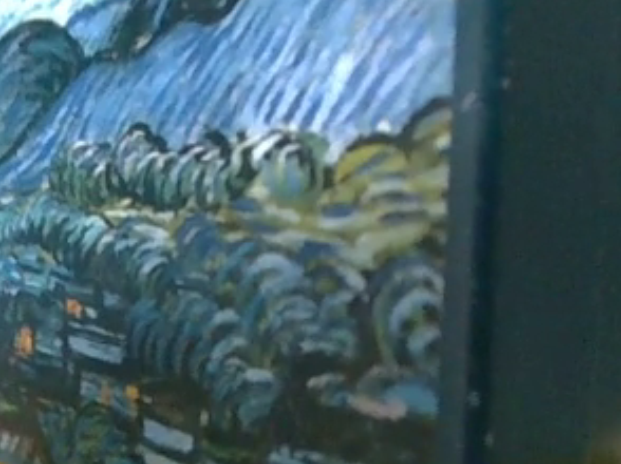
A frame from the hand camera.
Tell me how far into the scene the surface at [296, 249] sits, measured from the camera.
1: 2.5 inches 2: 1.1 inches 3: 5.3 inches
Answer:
1
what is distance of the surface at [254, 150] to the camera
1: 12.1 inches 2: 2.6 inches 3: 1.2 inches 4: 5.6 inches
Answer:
2
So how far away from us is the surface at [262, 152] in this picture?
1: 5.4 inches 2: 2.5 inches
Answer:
2
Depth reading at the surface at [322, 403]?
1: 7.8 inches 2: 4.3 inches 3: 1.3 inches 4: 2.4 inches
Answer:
4
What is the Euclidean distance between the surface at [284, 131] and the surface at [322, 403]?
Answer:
0.8 inches
